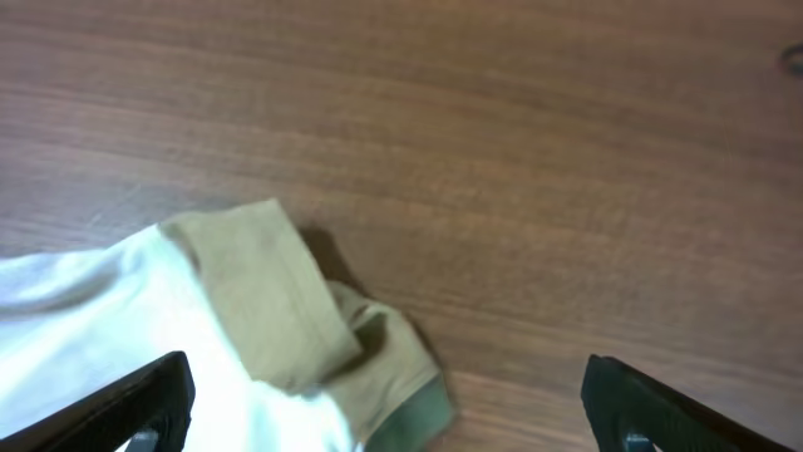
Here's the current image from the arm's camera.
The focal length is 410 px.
<question>lateral delta fingertips to the white cloth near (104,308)
Give it in inches.</question>
<answer>With respect to the gripper tips, the lateral displacement of the white cloth is 4.8 in to the left.</answer>
<question>Estimate how much forward motion is left before the fingertips come level with the white cloth. Give it in inches.</question>
<answer>The remaining forward travel before the fingers are even with the white cloth is 2.6 in.</answer>
